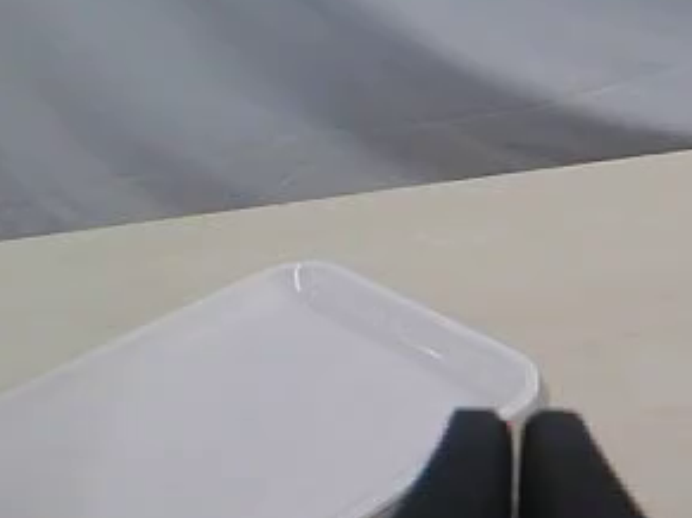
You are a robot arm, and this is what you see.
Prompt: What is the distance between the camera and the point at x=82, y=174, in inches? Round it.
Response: 51

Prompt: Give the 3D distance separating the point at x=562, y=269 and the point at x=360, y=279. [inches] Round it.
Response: 4

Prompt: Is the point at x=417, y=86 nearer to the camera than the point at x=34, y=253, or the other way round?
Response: point at x=34, y=253

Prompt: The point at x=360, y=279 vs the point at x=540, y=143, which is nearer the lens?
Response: point at x=360, y=279

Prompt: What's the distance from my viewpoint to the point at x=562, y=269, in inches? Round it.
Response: 23

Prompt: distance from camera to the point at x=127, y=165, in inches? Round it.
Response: 50

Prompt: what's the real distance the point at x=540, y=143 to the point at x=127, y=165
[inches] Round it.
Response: 17

